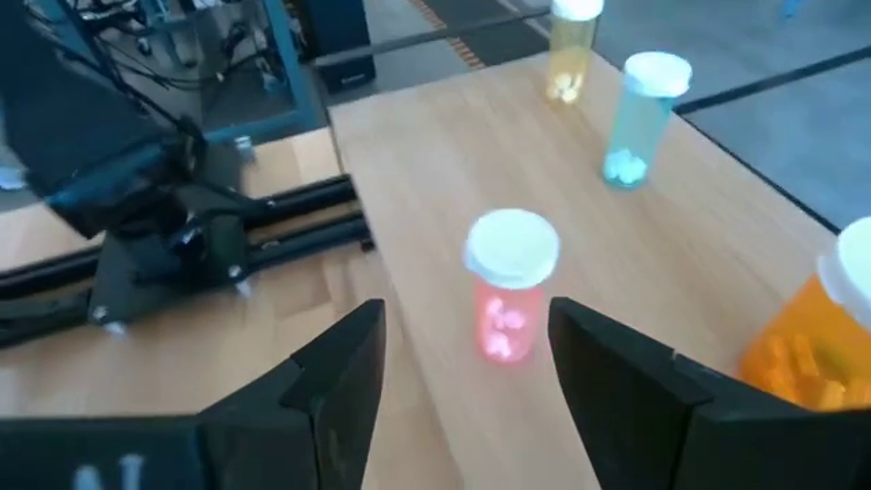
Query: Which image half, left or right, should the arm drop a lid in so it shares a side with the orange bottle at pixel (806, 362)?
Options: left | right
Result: right
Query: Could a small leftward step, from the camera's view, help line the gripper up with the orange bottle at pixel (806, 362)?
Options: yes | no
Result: no
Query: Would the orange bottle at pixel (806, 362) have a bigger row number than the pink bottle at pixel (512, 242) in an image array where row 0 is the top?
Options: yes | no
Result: yes
